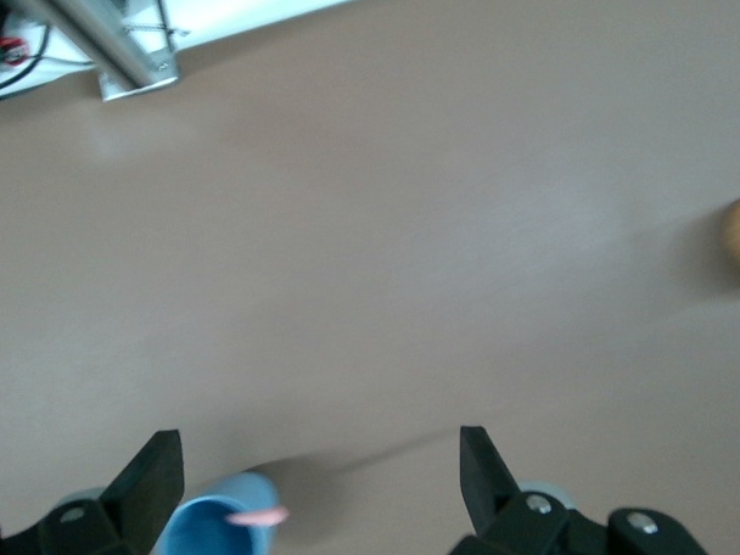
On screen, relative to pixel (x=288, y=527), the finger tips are higher.
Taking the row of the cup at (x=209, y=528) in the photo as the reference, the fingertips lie above it.
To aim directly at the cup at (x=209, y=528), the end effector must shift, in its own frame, down.
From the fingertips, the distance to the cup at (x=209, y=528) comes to 30.2 cm.
